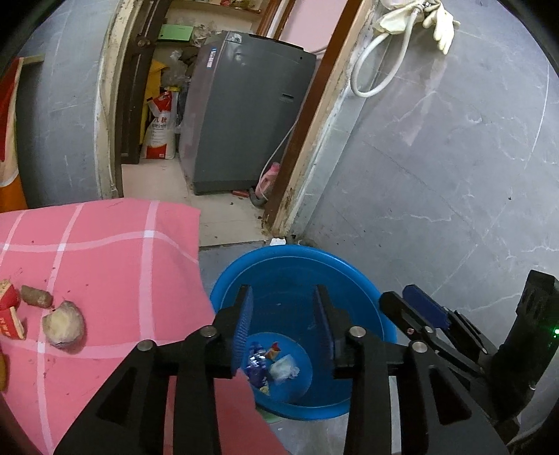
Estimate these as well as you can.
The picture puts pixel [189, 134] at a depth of 99.8 cm.
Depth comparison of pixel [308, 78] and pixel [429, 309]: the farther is pixel [308, 78].
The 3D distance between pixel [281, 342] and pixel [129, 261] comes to 43.5 cm.
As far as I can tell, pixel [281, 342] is 48.3 cm from the camera.
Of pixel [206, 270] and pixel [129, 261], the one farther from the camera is pixel [206, 270].
